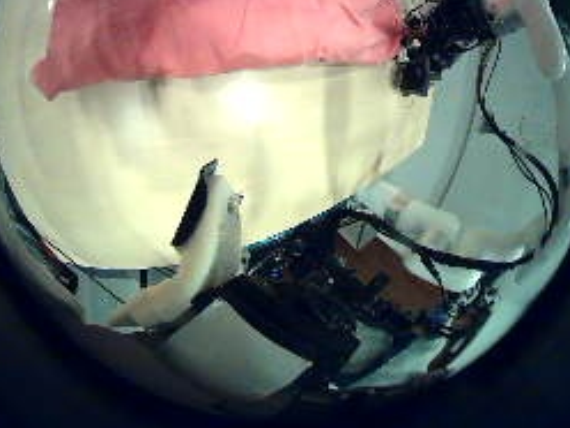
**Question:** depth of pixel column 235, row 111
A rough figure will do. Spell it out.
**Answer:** eighteen centimetres

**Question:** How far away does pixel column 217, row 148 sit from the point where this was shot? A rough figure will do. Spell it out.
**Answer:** twenty centimetres

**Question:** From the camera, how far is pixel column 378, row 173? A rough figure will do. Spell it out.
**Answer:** forty-seven centimetres

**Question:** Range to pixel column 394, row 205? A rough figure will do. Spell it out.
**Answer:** forty-five centimetres

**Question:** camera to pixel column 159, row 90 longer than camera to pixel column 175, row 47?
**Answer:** yes

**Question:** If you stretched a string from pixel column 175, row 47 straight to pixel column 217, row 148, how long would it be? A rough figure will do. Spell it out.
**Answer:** thirteen centimetres

